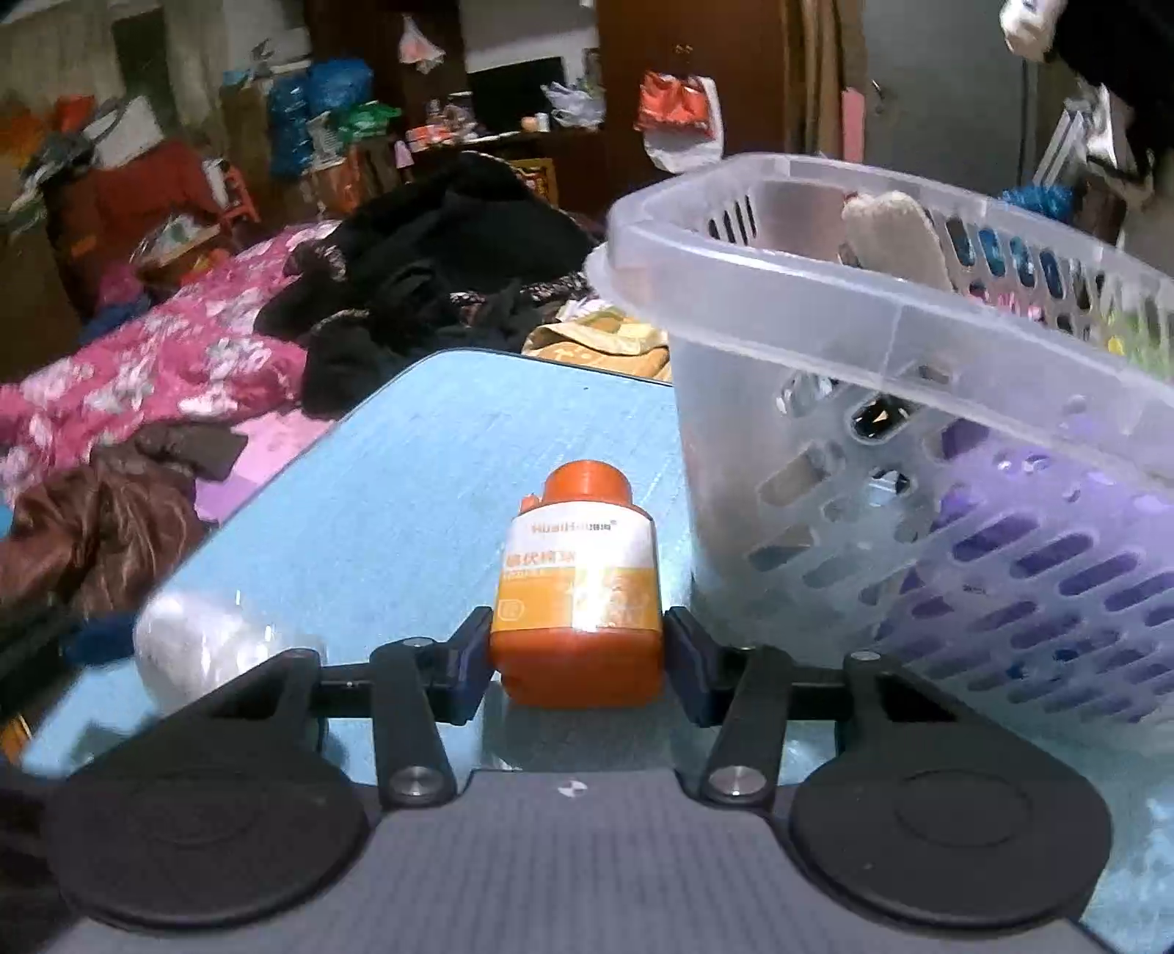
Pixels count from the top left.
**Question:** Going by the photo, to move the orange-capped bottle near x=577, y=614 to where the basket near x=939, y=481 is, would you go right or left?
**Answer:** right

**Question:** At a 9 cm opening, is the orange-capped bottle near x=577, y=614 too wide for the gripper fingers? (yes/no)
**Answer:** no

